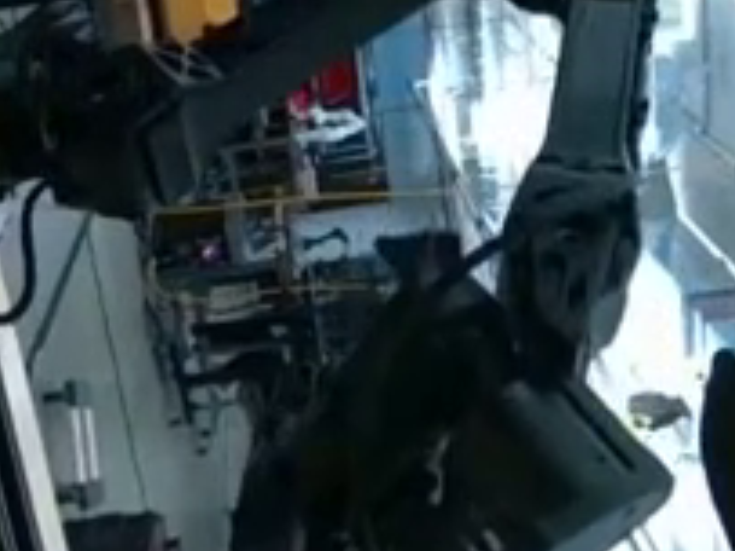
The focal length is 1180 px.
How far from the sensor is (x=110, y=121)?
22.42 inches

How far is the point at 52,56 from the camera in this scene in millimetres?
586

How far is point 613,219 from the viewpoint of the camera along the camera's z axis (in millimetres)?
533

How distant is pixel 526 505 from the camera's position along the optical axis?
0.488 metres

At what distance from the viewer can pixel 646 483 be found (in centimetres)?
48.3
